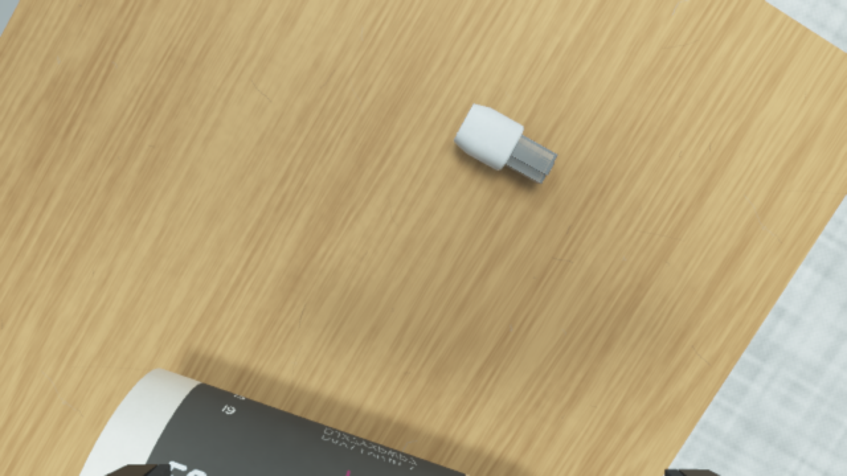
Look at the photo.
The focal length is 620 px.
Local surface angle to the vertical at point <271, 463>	37°
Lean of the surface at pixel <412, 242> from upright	90°
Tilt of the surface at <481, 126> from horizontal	6°
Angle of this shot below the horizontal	85°
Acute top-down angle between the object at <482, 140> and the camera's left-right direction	29°
